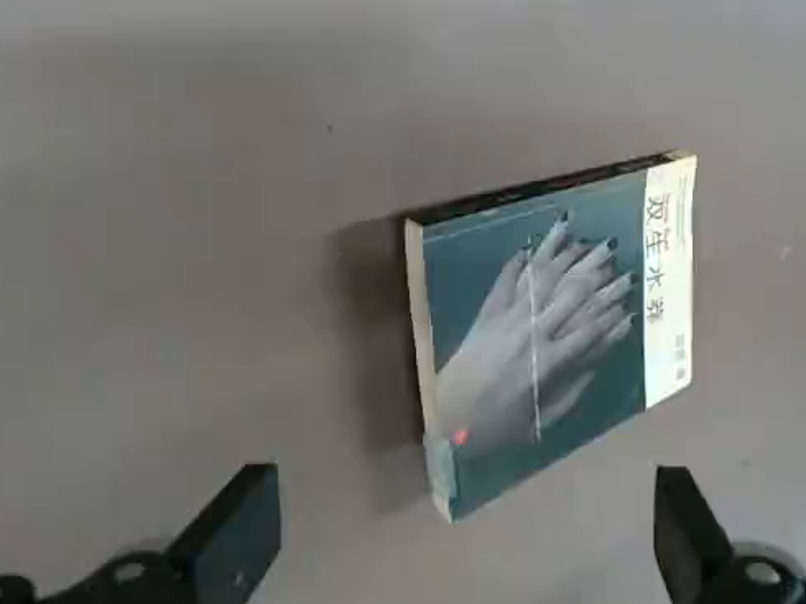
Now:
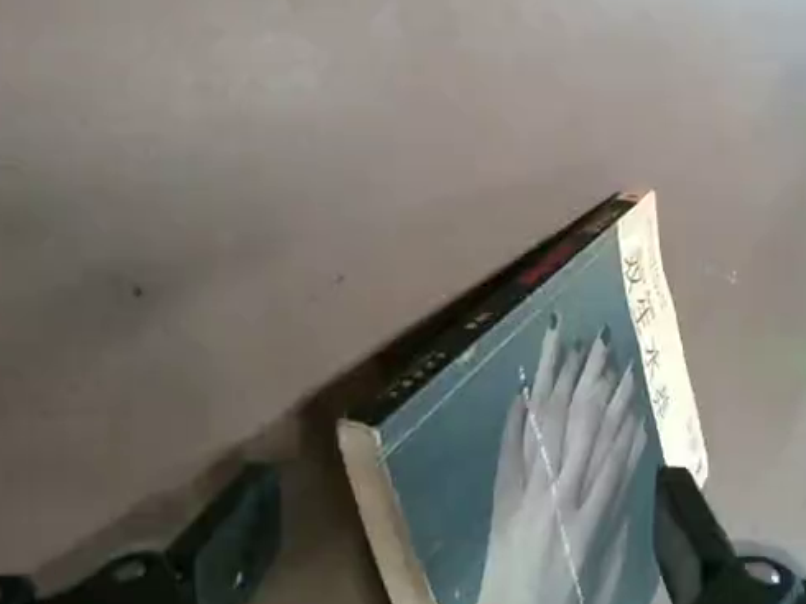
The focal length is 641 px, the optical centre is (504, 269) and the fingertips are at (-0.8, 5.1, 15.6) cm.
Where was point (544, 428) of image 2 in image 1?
[537, 279]
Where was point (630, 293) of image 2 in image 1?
[648, 224]
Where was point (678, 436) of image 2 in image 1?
[664, 344]
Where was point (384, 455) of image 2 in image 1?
[422, 243]
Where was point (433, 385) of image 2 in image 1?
[463, 220]
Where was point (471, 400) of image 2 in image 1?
[485, 239]
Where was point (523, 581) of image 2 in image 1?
[494, 360]
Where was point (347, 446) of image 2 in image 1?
[406, 235]
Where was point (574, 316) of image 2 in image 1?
[586, 221]
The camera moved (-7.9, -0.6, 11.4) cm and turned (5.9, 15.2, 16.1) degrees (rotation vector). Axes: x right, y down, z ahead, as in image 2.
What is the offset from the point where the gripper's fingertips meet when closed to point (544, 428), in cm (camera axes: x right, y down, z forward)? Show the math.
Match in image 1: (537, 279)
Lens distortion: small
Without the rotation = (537, 279) rotated by (-5.9, -15.2, -16.1) degrees = (378, 360)
Disparity in x = 378 - 544 = -166 px
Pixels from centre = 378 - 504 = -126 px
Depth = (focal length * move right - pixels from centre * move ahead) / disparity = (641 * (-7.9) - (-126) * 11.4) / (-166) = (-5063.9 - (-1436.4)) / (-166) = -3627.5 / (-166) = 21.9 cm
Right of the camera = (x - centre x) * depth / focal length = (544 - 504) * 21.9 / 641 = 1.4 cm
Down from the camera = (y - centre y) * depth / focal length = (428 - 269) * 21.9 / 641 = 5.4 cm
From the fingertips = (right, down, depth) - fingertips = (1.4, 5.4, 21.9) - (-0.8, 5.1, 15.6) = (2.2, 0.3, 6.3) cm
Between the fingers? no
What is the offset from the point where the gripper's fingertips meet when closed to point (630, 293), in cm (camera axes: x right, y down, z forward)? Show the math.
Match in image 1: (648, 224)
Lens distortion: small
Without the rotation = (648, 224) rotated by (-5.9, -15.2, -16.1) degrees = (469, 276)
Disparity in x = 469 - 630 = -161 px
Pixels from centre = 469 - 504 = -35 px
Depth = (focal length * move right - pixels from centre * move ahead) / disparity = (641 * (-7.9) - (-35) * 11.4) / (-161) = (-5063.9 - (-399)) / (-161) = -4664.9 / (-161) = 29.0 cm
Right of the camera = (x - centre x) * depth / focal length = (630 - 504) * 29.0 / 641 = 5.7 cm
Down from the camera = (y - centre y) * depth / focal length = (293 - 269) * 29.0 / 641 = 1.1 cm
From the fingertips = (right, down, depth) - fingertips = (5.7, 1.1, 29.0) - (-0.8, 5.1, 15.6) = (6.5, -4.0, 13.4) cm
Between the fingers? no
